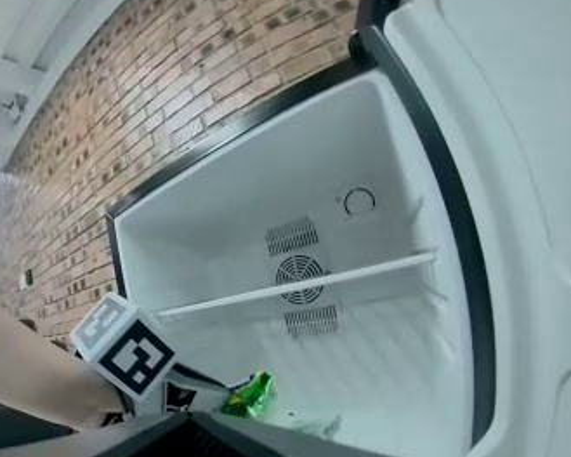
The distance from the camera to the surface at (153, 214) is 13.6 inches.
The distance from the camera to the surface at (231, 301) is 11.3 inches.
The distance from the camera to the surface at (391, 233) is 15.0 inches.
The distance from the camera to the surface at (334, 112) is 9.8 inches.
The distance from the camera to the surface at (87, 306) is 32.2 inches.
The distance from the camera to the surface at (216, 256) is 18.7 inches.
